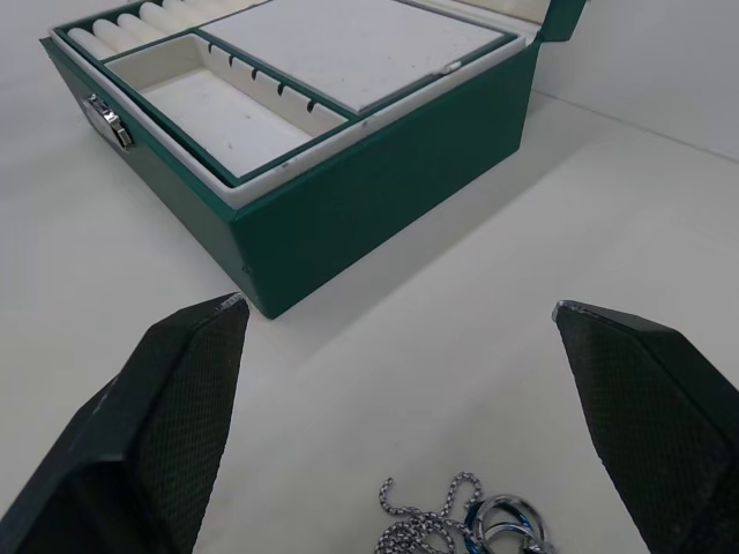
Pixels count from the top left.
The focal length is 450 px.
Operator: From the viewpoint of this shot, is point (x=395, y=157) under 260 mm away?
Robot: Yep.
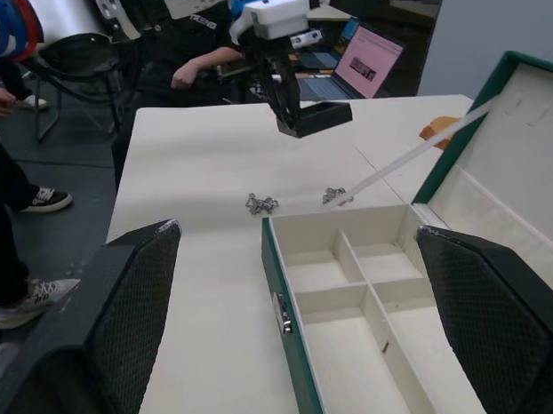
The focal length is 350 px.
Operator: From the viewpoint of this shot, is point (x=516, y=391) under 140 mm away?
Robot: Yep.
